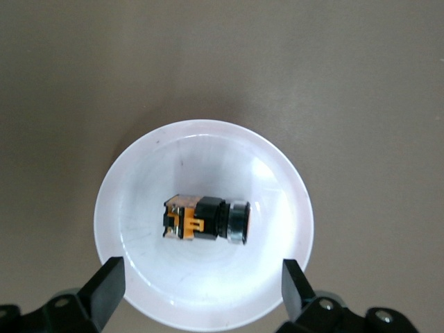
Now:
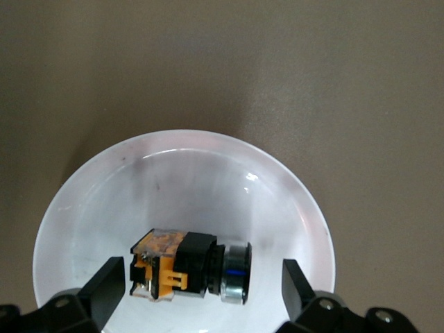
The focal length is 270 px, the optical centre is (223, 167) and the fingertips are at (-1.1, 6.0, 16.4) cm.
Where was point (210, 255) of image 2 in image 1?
[219, 209]
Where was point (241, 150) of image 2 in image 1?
[243, 135]
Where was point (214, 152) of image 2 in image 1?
[223, 137]
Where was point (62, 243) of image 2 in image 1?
[112, 204]
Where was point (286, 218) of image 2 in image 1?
[276, 186]
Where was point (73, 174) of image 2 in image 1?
[121, 153]
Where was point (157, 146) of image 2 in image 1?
[182, 132]
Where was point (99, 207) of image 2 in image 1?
[139, 178]
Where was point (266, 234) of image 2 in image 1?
[261, 197]
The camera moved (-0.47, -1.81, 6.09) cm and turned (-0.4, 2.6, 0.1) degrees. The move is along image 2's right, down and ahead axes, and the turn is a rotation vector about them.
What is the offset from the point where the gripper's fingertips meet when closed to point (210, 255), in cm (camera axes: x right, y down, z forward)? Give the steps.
Match in image 1: (219, 209)
Lens distortion: small
Corrected for the turn = (219, 209) rotated by (0.4, -2.6, -0.1) degrees = (207, 207)
Parallax in y = 207 − 255 = -48 px
Pixels from centre = 207 − 167 = 40 px
Depth = (focal length × move down − pixels from centre × move ahead) ÷ parallax = (270 × (-1.81) − 40 × 6.09) ÷ (-48) = (-488.7 − 243.6) ÷ (-48) = -732.3 ÷ (-48) = 15.3 cm
Right of the camera = (x − centre x) × depth ÷ focal length = (210 − 223) × 15.3 ÷ 270 = -0.7 cm
Down from the camera = (y − centre y) × depth ÷ focal length = (255 − 167) × 15.3 ÷ 270 = 5.0 cm
From the fingertips = (right, down, depth) − fingertips = (-0.7, 5.0, 15.3) − (-1.1, 6.0, 16.4) = (0.4, -1.0, -1.1) cm
Between the fingers? maybe
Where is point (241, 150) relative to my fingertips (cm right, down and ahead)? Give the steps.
Match in image 1: (243, 135)
Lens distortion: small
Corrected for the turn = (243, 135) rotated by (0.4, -2.6, -0.1) degrees = (231, 133)
Parallax in y = 133 − 150 = -17 px
Pixels from centre = 133 − 167 = -34 px
Depth = (focal length × move down − pixels from centre × move ahead) ÷ parallax = (270 × (-1.81) − (-34) × 6.09) ÷ (-17) = (-488.7 − (-207.06)) ÷ (-17) = -281.64 ÷ (-17) = 16.6 cm
Right of the camera = (x − centre x) × depth ÷ focal length = (241 − 223) × 16.6 ÷ 270 = 1.1 cm
Down from the camera = (y − centre y) × depth ÷ focal length = (150 − 167) × 16.6 ÷ 270 = -1.0 cm
From the fingertips = (right, down, depth) − fingertips = (1.1, -1.0, 16.6) − (-1.1, 6.0, 16.4) = (2.2, -7.0, 0.2) cm
Between the fingers? no
